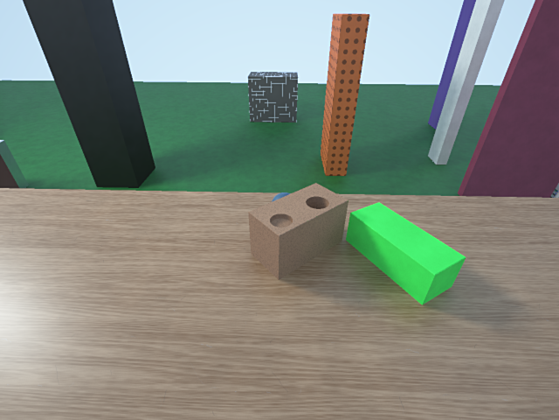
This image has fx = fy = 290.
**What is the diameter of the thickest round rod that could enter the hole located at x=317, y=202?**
3.0 centimeters

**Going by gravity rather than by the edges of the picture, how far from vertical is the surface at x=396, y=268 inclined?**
0 deg

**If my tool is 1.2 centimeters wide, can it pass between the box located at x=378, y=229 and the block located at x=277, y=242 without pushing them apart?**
No

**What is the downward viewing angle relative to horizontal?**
34 deg

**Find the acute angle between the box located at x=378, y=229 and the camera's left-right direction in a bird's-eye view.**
60 deg

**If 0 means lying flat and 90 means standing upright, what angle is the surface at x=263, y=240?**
90 deg

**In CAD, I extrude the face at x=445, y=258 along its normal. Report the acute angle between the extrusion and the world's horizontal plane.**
90 deg

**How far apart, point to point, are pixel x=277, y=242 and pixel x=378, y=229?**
13.4 centimeters

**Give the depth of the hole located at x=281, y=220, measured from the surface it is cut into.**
0.7 centimeters

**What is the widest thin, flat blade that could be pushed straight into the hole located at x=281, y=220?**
2.8 centimeters

